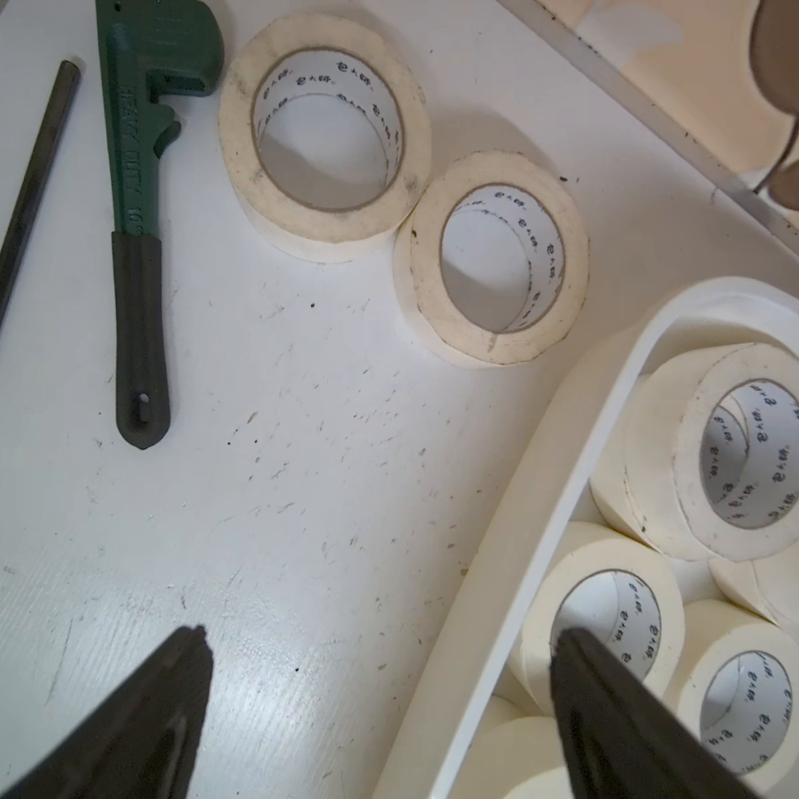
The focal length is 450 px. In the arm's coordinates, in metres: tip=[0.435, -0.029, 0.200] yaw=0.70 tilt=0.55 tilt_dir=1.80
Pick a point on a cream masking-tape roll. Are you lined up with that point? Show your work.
Cream masking-tape roll: at (312, 54)
Going straight down, the gripper lands at: (304, 489)
Offset right in the picture: about 0.000 m
Offset up in the picture: about 0.222 m
Picture right, in the arm's axes = (cos(yaw), sin(yaw)) = (cos(0.70), sin(0.70)) = (0.765, 0.644)
Picture up, in the arm's axes = (-sin(yaw), cos(yaw)) = (-0.644, 0.765)
Move = offset right * picture right + offset up * picture up = 0.000 * (0.765, 0.644) + 0.222 * (-0.644, 0.765) = (-0.143, 0.170) m
New position = tip + move = (0.435, -0.029) + (-0.143, 0.170) = (0.292, 0.141) m
Length of the move = sqrt((-0.143)^2 + 0.170^2) = 0.222 m
Lined up (within 0.02 m)? 0.222 >= 0.02, so no
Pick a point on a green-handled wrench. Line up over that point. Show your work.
Green-handled wrench: at (161, 48)
Going straight down, the gripper lands at: (304, 489)
Offset right in the picture: about -0.075 m
Offset up in the picture: about 0.220 m
Picture right, in the arm's axes = (cos(yaw), sin(yaw)) = (cos(0.70), sin(0.70)) = (0.765, 0.644)
Picture up, in the arm's axes = (-sin(yaw), cos(yaw)) = (-0.644, 0.765)
Move = offset right * picture right + offset up * picture up = -0.075 * (0.765, 0.644) + 0.220 * (-0.644, 0.765) = (-0.199, 0.120) m
New position = tip + move = (0.435, -0.029) + (-0.199, 0.120) = (0.236, 0.091) m
Length of the move = sqrt((-0.199)^2 + 0.120^2) = 0.232 m
Lined up before moving (within 0.02 m)? 0.232 >= 0.02, so no
